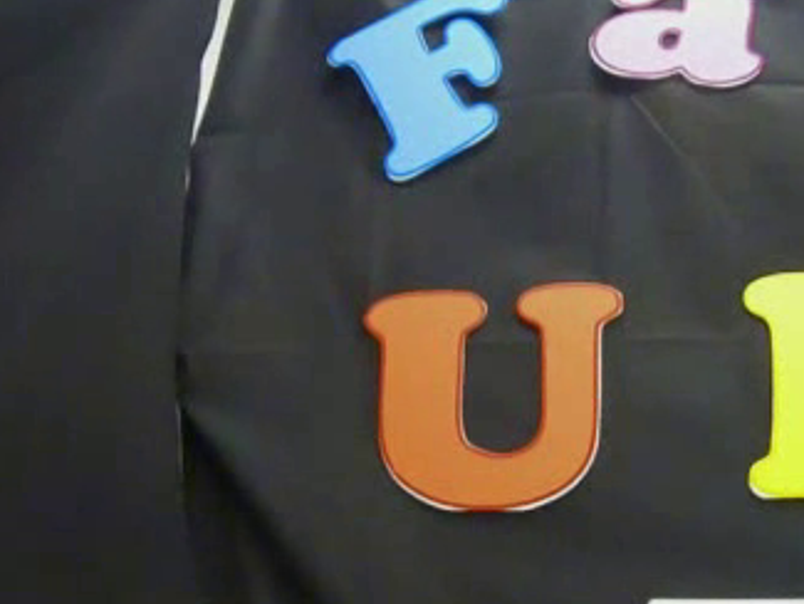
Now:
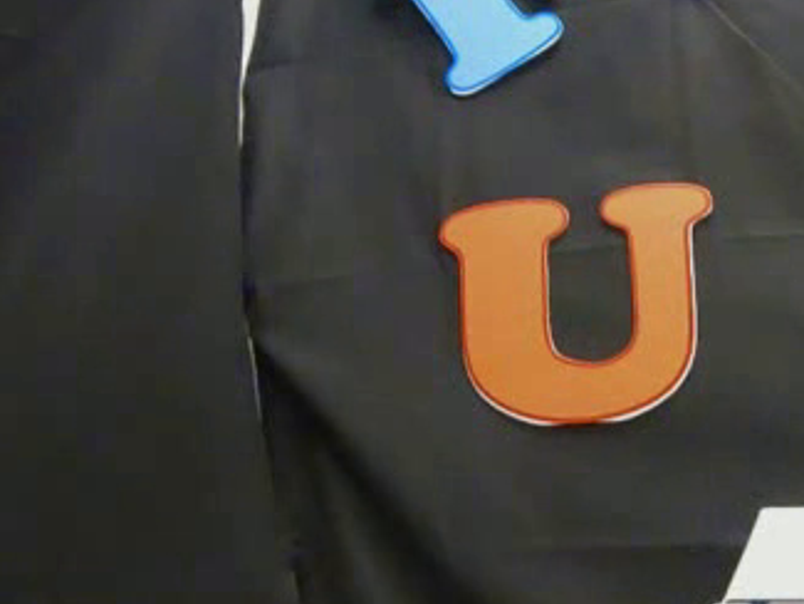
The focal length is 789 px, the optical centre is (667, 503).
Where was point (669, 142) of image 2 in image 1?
[588, 240]
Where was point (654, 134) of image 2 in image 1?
[574, 232]
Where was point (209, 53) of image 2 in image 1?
[164, 114]
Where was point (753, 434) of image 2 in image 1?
[646, 529]
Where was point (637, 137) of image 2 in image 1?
[558, 233]
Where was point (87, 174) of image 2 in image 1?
[41, 228]
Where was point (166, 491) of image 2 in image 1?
[92, 547]
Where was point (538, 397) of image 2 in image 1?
[446, 483]
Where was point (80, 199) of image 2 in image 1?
[32, 253]
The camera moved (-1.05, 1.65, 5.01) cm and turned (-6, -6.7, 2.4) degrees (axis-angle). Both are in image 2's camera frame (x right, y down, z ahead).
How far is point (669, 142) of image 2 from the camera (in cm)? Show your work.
Same point in image 1: (588, 240)
Lens distortion: too large to triangulate
Depth by eye ≈ 77.8 cm
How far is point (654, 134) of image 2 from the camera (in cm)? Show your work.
Same point in image 1: (574, 232)
Lens distortion: too large to triangulate
Depth by eye ≈ 77.8 cm
